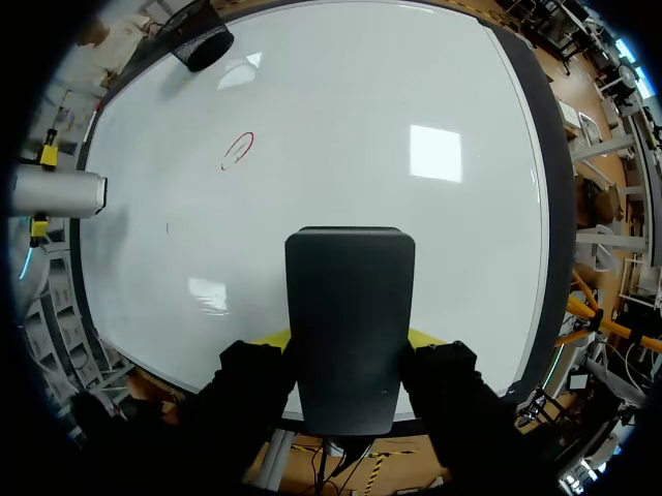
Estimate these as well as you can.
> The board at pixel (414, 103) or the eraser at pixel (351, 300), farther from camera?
Ranking the board at pixel (414, 103) and the eraser at pixel (351, 300) by depth, the farther comes out as the board.
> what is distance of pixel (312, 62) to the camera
Seen from the camera, pixel (312, 62) lies at a depth of 172 mm.
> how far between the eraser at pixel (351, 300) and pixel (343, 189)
The Euclidean distance from the eraser at pixel (351, 300) to pixel (343, 189) measures 124 mm.
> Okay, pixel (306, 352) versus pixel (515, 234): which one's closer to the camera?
When pixel (306, 352) and pixel (515, 234) are compared by distance to the camera, the closer is pixel (306, 352).
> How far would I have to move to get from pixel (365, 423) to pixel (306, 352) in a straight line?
Measured in 3D, the distance from pixel (365, 423) to pixel (306, 352) is 54 mm.
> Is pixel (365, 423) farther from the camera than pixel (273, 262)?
no
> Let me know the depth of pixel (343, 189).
The scene depth at pixel (343, 189) is 183 mm.
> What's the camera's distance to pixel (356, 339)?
The distance between the lens and pixel (356, 339) is 82 mm.
